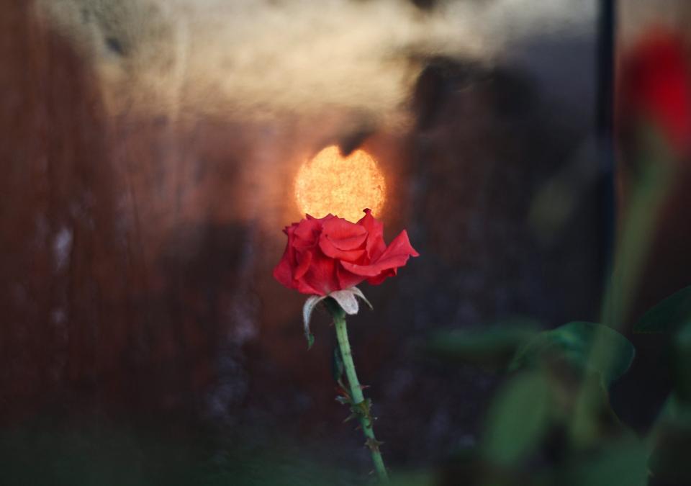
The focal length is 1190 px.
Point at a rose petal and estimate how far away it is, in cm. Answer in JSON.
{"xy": [386, 258], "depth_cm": 62.2}
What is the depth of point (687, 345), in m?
0.52
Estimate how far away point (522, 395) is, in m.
0.50
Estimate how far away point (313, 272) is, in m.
0.61
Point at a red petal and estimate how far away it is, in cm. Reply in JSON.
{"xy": [373, 235], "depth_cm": 62.5}
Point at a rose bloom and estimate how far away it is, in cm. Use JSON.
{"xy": [340, 254], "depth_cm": 60.5}
